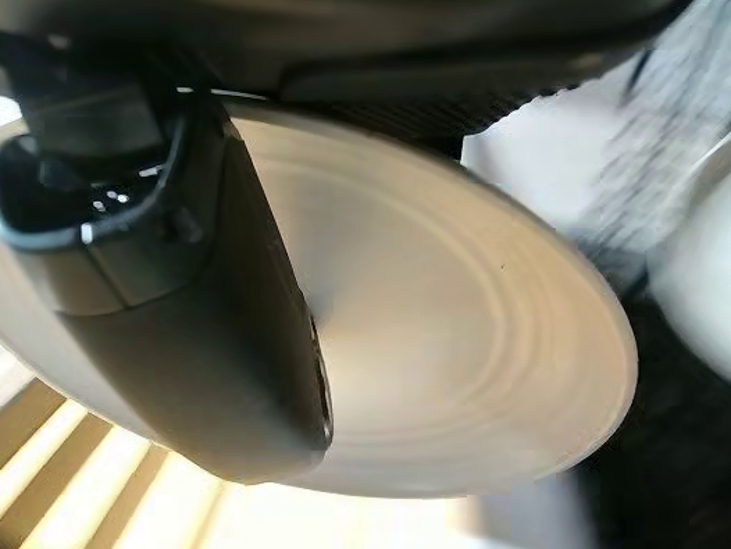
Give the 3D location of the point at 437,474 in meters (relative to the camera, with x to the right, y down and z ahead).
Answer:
(0.033, 0.093, 0.192)

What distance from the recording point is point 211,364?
0.06 metres

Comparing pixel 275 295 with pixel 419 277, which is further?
pixel 419 277

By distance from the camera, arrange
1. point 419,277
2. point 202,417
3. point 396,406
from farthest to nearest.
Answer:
1. point 396,406
2. point 419,277
3. point 202,417

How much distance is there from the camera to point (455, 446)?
18.4 cm

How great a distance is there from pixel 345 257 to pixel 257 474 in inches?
2.69

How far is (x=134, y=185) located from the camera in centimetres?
4.8

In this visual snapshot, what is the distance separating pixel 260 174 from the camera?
103mm

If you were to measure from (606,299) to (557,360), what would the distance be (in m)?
0.03

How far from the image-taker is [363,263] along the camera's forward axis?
12.9 centimetres

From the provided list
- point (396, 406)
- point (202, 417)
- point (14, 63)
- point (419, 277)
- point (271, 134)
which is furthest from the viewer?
point (396, 406)

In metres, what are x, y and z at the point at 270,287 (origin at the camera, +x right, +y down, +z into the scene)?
(-0.014, 0.002, 0.062)

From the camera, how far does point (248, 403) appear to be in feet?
0.21

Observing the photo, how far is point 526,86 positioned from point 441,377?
0.12 meters

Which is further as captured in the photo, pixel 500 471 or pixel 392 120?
pixel 500 471

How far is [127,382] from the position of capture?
0.186 feet

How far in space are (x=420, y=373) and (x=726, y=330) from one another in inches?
11.18

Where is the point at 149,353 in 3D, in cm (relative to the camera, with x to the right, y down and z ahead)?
(-2.9, 1.0, 5.3)

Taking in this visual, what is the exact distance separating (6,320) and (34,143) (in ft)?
0.51

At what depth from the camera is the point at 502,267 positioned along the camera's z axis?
0.381 ft

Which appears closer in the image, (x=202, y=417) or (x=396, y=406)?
(x=202, y=417)

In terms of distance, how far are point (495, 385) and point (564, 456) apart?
0.113 feet

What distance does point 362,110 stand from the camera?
0.07 meters
